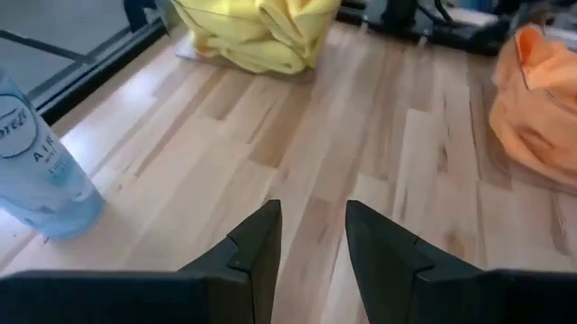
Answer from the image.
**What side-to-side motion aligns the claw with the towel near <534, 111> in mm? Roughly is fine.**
Right by 254 millimetres.

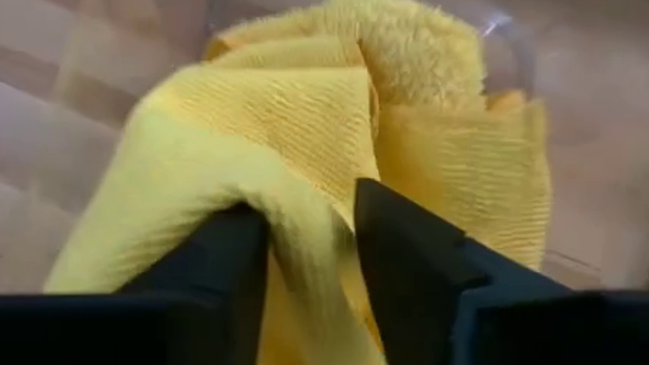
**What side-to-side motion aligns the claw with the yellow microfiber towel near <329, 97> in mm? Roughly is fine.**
Right by 5 millimetres.

